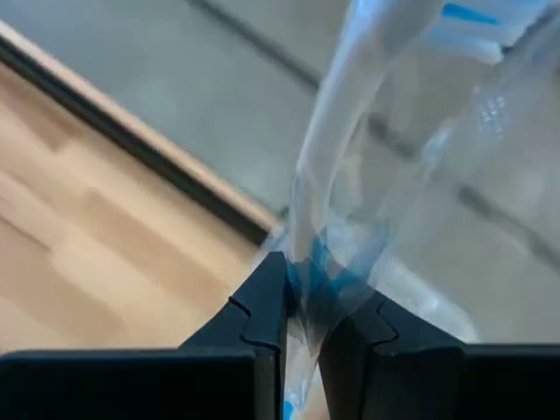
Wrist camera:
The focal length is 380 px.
nearer to lens (pixel <111, 121> / pixel <252, 96>): Pixel <111, 121>.
measured depth of pixel <118, 120>: 0.41 meters.
nearer item, pixel <266, 69> vs pixel <544, 153>: Pixel <266, 69>.
pixel <72, 172> z distance from camera: 0.39 meters.
